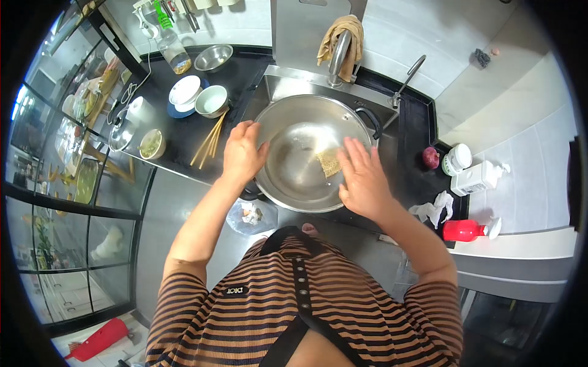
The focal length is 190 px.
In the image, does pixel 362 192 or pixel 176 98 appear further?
pixel 176 98

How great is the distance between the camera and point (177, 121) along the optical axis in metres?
0.593

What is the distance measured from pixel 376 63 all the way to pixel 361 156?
19.87 inches

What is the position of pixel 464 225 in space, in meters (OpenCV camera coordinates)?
(0.547, 0.132, 0.414)

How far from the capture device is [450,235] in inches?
18.17

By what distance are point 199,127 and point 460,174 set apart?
96.4 centimetres

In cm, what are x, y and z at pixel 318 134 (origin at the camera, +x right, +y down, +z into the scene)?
(6.5, -13.6, 50.1)

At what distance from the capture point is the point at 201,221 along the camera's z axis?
0.278m

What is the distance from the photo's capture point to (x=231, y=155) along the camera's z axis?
0.314 meters

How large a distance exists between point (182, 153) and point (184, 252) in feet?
1.450

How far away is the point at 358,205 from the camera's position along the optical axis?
31.2cm

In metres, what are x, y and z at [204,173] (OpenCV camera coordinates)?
(-0.296, -0.035, 0.576)

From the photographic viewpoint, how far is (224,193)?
0.296m

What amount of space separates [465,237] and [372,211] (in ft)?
1.463

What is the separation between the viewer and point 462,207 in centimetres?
52.3

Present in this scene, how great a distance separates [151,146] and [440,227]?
108.2cm

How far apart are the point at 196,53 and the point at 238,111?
452mm

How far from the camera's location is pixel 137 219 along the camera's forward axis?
1164mm

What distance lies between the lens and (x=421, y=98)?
1.960 feet
